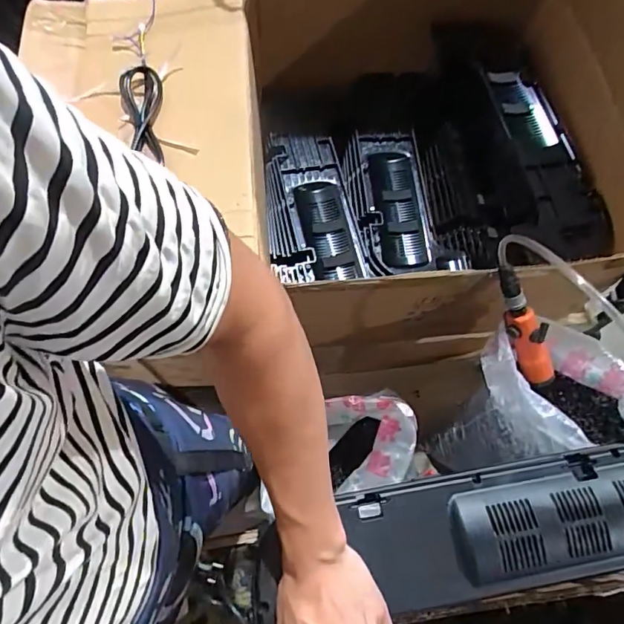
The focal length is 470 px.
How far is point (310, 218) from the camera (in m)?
0.84
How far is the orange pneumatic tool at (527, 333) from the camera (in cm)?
63.0
